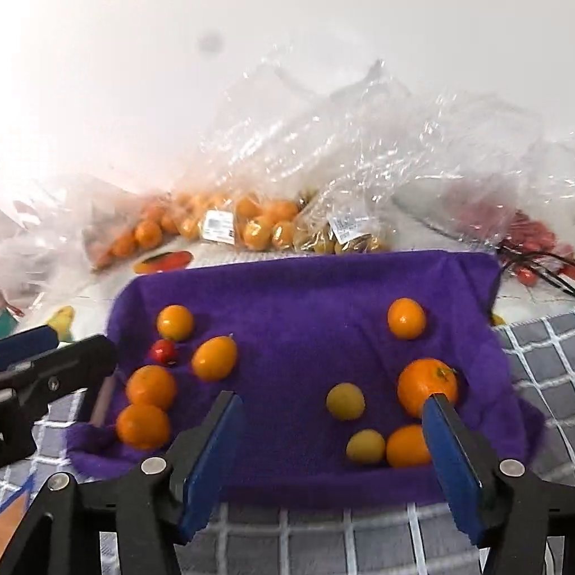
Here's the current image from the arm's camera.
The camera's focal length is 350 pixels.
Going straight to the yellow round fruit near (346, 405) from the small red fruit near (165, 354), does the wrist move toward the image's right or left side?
right
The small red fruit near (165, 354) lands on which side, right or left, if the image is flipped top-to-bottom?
left
